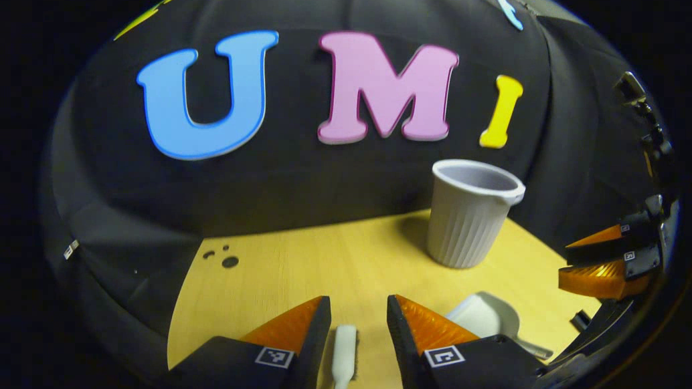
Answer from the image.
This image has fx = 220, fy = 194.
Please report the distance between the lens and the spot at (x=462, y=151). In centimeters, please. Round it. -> 48 centimeters
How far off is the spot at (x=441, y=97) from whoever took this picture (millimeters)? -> 401 millimeters
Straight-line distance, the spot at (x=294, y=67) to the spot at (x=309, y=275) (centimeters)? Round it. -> 51 centimeters
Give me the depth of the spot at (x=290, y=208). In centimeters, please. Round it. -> 51 centimeters
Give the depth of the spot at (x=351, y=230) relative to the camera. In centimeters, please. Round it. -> 62 centimeters
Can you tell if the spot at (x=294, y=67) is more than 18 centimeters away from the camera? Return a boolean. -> True
